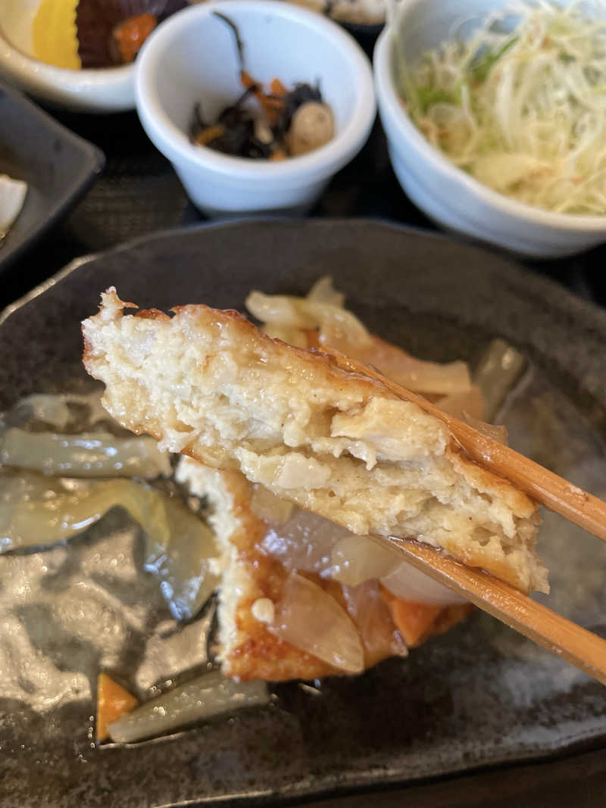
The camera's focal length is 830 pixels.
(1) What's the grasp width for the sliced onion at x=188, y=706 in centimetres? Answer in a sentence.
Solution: The real width of the sliced onion at x=188, y=706 is roughly 0.8 centimeters.
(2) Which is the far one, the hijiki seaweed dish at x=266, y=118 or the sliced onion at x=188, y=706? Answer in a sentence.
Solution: Looking at the hijiki seaweed dish at x=266, y=118 and the sliced onion at x=188, y=706, the one further back is the hijiki seaweed dish.
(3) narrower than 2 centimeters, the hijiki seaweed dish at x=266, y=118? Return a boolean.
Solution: False
